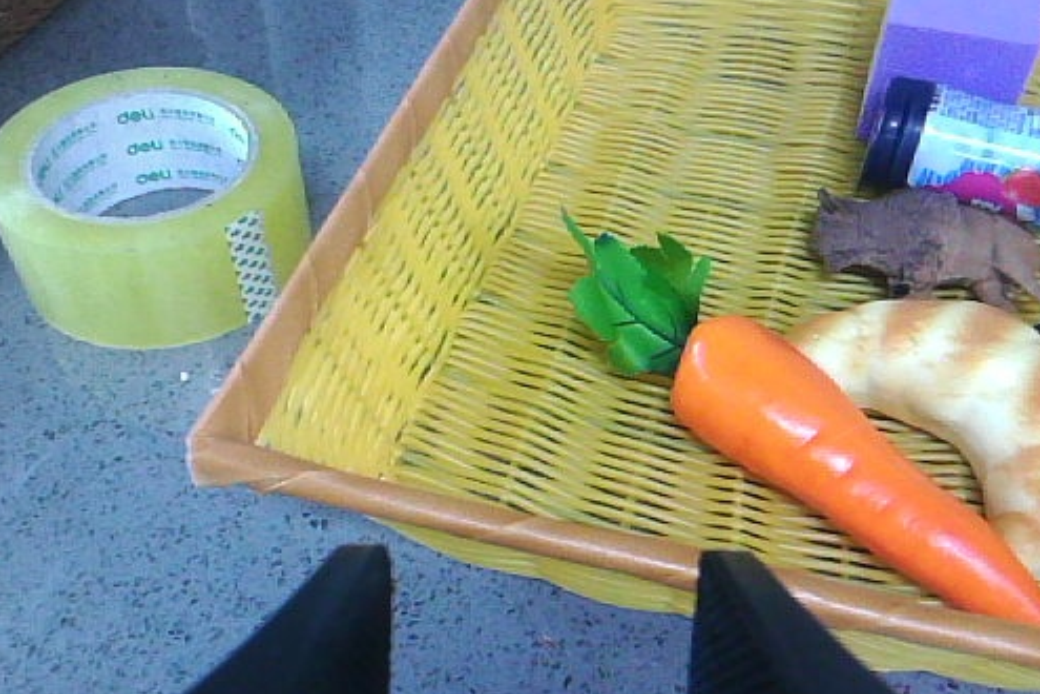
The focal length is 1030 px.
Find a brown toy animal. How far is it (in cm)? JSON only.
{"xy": [912, 236], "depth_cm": 38.4}
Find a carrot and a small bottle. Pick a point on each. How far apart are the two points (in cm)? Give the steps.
Carrot: at (753, 396), depth ≈ 31.4 cm
Small bottle: at (1009, 158), depth ≈ 39.9 cm
Difference in the image plane ≈ 14.5 cm
Depth difference = 39.9 − 31.4 = 8.5 cm
Total distance = √(difference in the image plane² + depth difference²) = √(14.5² + 8.5²) = 16.8 cm
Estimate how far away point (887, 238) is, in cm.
38.8
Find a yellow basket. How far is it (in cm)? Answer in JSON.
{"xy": [650, 68], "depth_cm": 48.3}
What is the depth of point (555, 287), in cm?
38.7
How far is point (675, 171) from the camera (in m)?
0.44
